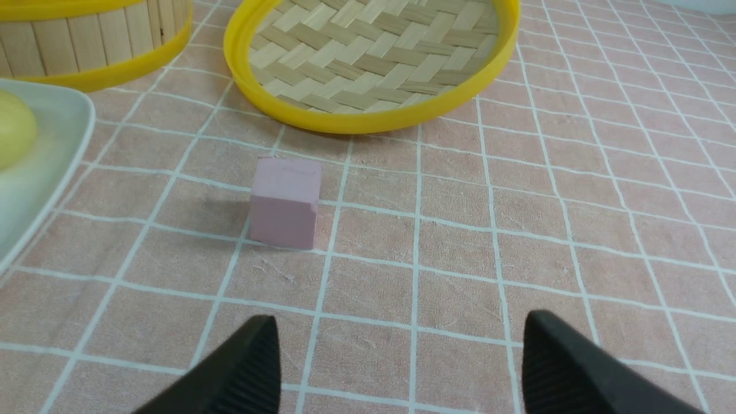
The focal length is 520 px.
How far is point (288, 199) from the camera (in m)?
0.27
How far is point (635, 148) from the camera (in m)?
0.41
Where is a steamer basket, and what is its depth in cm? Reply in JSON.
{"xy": [351, 66], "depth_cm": 40.8}
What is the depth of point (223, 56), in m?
0.42
